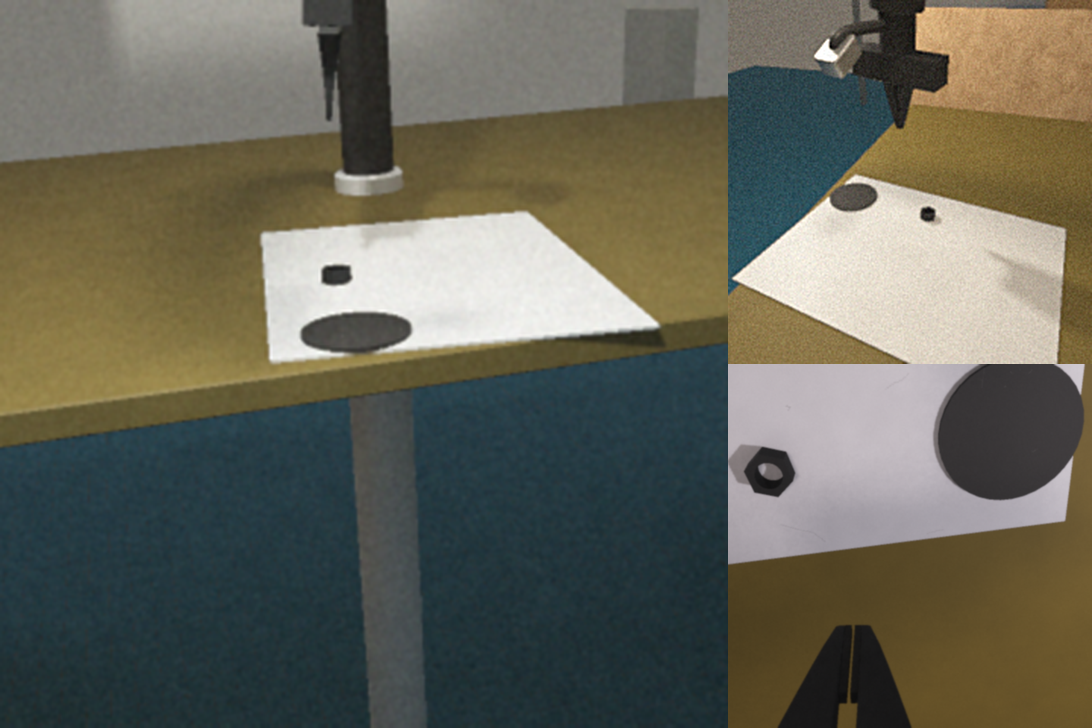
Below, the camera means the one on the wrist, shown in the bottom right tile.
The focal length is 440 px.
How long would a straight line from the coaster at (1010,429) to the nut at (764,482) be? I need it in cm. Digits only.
15.7
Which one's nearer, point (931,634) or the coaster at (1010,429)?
coaster at (1010,429)
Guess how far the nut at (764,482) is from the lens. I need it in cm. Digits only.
27.3
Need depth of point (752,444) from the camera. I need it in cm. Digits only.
26.6
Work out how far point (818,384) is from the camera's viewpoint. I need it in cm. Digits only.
25.3
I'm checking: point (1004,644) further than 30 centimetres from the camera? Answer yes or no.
yes
